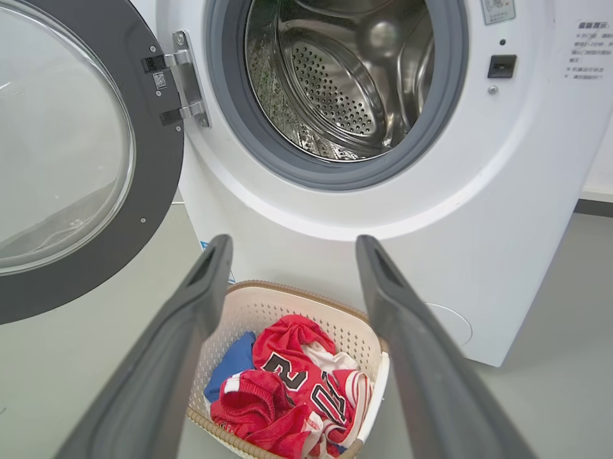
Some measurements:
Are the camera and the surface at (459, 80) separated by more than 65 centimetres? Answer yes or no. no
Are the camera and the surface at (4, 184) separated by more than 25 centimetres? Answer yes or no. yes
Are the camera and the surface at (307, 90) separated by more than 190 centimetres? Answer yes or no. no
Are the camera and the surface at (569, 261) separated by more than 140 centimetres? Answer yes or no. no
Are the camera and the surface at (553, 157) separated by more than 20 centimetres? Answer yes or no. yes
